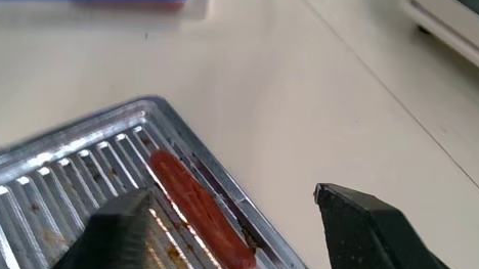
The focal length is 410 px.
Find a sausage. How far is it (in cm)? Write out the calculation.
Position in the image: (201, 213)
Endpoints: (190, 224), (217, 203)
Apparent size = sqrt((217 - 190)^2 + (224 - 203)^2) = 34 px
Actual size: about 1.9 cm
Distance = focal length * actual size / apparent size = 410 * 1.9 / 34 = 22.9 cm
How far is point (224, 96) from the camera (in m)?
0.28
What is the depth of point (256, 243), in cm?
21.2
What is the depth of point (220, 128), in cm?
25.9
